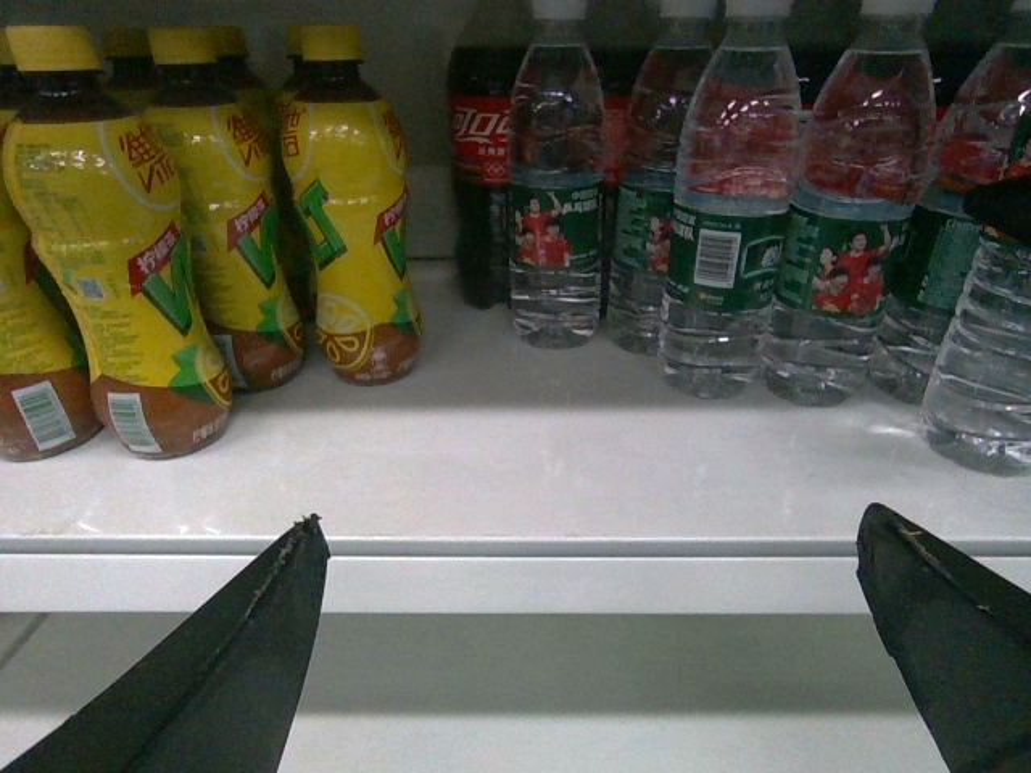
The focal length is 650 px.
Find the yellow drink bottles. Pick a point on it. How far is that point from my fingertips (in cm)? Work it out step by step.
Where the fingertips would meet: pixel (584, 547), depth ≈ 10.0 cm
Yellow drink bottles: pixel (356, 211), depth ≈ 35.8 cm
Ahead = object depth - fingertip depth = 35.8 - 10.0 = 25.8 cm
Right of the fingertips ≈ -10.4 cm
Down from the fingertips ≈ -12.9 cm
Distance = √(ahead² + right² + down²) = √(25.8² + (-10.4)² + (-12.9)²) = 30.7 cm
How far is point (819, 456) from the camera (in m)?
0.36
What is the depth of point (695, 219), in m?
0.36
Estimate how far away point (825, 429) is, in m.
0.38
